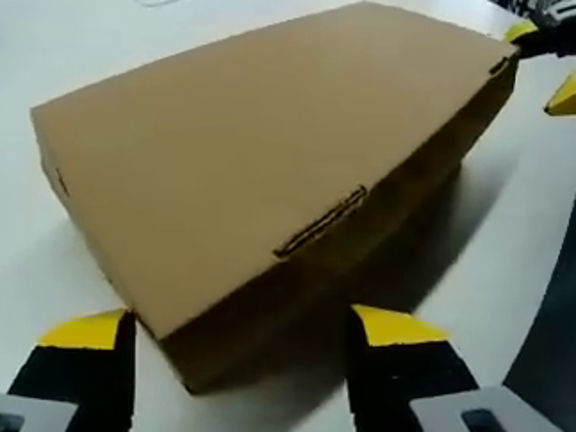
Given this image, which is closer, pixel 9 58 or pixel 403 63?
pixel 403 63

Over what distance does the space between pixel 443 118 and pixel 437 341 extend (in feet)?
0.327

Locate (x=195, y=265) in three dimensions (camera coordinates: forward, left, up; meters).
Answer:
(0.100, 0.025, -0.014)

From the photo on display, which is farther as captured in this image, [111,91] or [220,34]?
[220,34]

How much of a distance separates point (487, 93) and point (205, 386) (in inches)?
8.78

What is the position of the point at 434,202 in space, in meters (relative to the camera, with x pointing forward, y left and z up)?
(0.287, -0.117, 0.007)

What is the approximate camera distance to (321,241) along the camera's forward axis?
4.57 inches

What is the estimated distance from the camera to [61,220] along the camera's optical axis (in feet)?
0.746

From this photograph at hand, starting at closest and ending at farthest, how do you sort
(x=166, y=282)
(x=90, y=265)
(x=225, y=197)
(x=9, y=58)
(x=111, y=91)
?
(x=166, y=282) → (x=225, y=197) → (x=111, y=91) → (x=90, y=265) → (x=9, y=58)

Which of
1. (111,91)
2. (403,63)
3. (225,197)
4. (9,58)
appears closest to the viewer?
(225,197)

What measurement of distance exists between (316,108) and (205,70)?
2.36 inches

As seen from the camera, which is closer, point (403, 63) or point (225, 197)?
point (225, 197)

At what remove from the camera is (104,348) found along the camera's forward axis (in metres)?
0.087

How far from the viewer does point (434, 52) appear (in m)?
0.197

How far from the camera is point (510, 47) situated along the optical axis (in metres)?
0.218

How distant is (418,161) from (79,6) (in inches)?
21.12

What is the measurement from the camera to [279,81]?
0.165m

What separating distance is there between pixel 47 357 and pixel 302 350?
5.90 inches

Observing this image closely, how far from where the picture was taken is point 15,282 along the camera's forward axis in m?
0.193

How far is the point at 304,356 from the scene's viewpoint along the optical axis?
205 millimetres

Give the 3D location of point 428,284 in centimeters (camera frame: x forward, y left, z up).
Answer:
(24.2, -9.5, -4.9)

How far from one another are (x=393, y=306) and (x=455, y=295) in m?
0.049

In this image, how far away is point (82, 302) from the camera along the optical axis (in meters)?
0.199
